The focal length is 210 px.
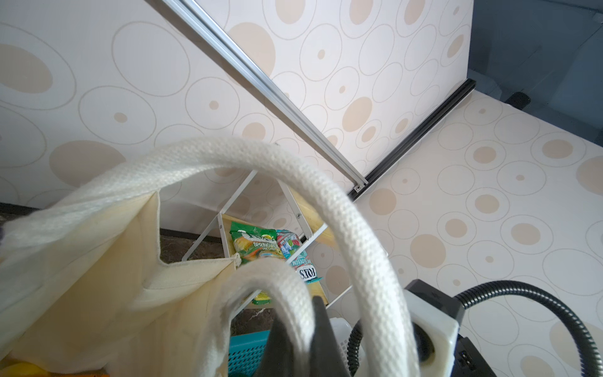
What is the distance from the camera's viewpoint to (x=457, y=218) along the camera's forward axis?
2.309 ft

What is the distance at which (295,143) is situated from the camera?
0.596 metres

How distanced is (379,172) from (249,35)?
0.677m

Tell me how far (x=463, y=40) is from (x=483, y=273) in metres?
0.658

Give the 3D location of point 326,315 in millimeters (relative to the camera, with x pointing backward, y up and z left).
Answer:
(-80, -45, -10)

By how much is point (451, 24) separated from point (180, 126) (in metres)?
0.730

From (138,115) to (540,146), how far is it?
1.059m

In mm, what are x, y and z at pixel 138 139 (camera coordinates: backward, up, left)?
(-404, 89, 309)

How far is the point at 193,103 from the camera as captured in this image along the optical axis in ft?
1.338

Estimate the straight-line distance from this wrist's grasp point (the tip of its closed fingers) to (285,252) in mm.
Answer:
422

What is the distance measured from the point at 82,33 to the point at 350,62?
0.476 meters

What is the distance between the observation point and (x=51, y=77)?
0.299 meters

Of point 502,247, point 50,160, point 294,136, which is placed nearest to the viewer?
point 50,160

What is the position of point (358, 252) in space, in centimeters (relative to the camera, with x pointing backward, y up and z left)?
(-6.5, -1.8, -1.8)

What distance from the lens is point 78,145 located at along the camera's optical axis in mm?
364

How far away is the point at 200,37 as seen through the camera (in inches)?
13.64

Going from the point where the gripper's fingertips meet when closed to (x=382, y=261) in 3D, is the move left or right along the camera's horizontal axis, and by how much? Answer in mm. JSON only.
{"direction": "right", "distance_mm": 27}

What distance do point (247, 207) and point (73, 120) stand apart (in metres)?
0.424

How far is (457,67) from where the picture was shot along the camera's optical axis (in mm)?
700

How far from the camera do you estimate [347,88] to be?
21.60 inches

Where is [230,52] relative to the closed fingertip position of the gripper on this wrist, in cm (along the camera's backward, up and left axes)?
(-25.7, 26.4, 11.2)

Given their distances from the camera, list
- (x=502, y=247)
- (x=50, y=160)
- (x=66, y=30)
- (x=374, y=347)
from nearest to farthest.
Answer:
(x=374, y=347), (x=66, y=30), (x=50, y=160), (x=502, y=247)

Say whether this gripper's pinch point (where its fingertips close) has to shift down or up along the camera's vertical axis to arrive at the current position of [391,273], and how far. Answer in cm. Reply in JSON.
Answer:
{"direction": "up", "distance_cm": 2.6}

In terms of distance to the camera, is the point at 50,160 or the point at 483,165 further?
the point at 483,165

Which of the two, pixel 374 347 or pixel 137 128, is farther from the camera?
pixel 137 128

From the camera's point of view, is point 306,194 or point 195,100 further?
point 195,100

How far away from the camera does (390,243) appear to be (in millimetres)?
797
